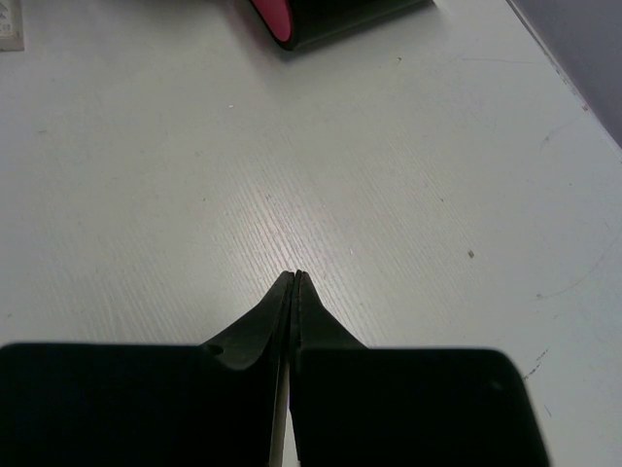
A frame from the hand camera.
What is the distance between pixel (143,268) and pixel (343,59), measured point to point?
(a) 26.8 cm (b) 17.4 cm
a
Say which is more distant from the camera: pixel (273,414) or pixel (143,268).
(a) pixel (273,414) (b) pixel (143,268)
b
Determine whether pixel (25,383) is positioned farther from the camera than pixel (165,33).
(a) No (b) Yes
a
